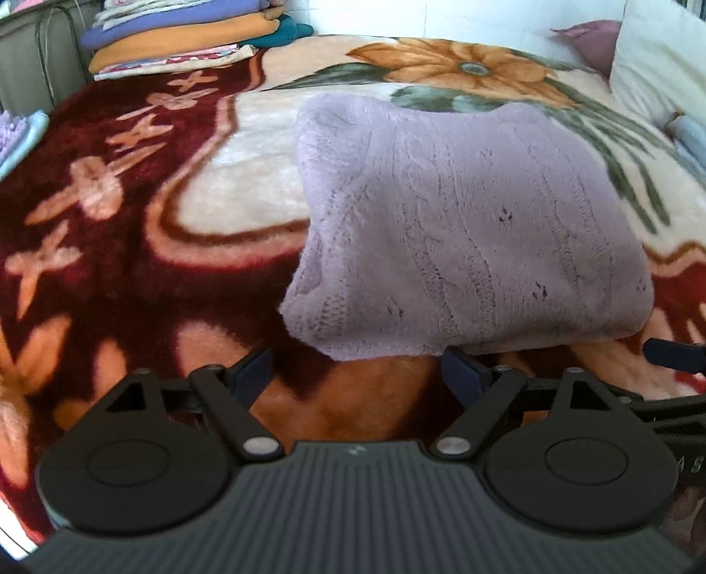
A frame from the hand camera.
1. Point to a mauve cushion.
591,39
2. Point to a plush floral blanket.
247,186
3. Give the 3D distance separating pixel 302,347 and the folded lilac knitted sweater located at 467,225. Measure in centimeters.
10.6 cm
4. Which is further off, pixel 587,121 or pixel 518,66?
Pixel 518,66
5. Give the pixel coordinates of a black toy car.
Can't see any black toy car
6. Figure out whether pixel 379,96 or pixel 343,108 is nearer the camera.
Pixel 343,108
